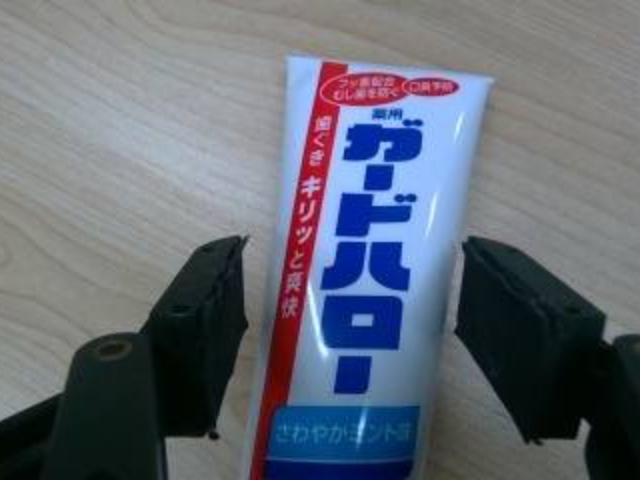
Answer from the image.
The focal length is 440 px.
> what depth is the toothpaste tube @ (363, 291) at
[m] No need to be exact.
Roughly 0.10 m from the viewpoint.
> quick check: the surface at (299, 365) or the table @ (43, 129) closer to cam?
The surface at (299, 365) is closest.
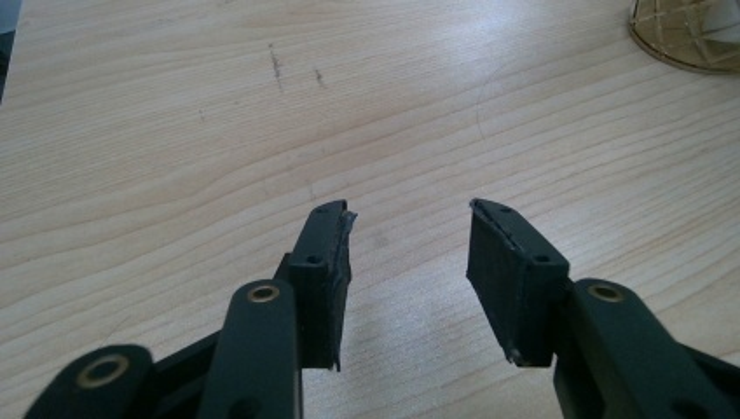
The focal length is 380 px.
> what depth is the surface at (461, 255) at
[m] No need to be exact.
Roughly 0.14 m from the viewpoint.
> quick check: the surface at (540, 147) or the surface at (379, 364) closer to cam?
The surface at (379, 364) is closest.
